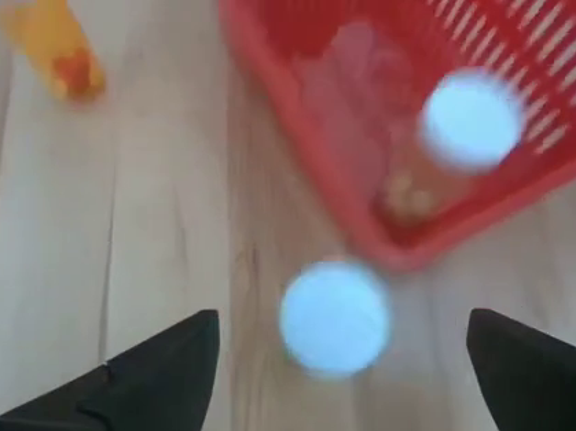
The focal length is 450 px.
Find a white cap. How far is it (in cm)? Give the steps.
Location: (473, 109)
Opposite edges: (430, 95), (512, 149)
Span in the image = √((512 - 430)² + (149 - 95)²) = 98 px
Real span ≈ 2.6 cm
Distance = focal length · real span / span in the image = 450 · 2.6 / 98 = 11.9 cm
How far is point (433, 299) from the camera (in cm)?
17.1
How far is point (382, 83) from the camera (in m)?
0.19
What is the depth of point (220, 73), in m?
0.19
